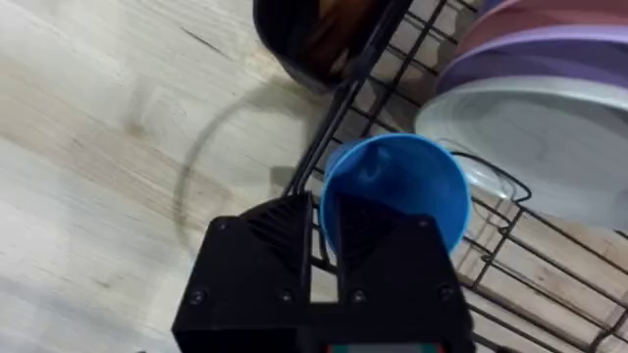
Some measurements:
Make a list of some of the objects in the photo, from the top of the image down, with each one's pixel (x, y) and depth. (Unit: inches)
- wooden utensil: [326, 51], 8.1 in
- purple plate: [595, 53], 6.1 in
- white plate: [565, 139], 8.6 in
- black wire dish rack: [521, 295], 13.3 in

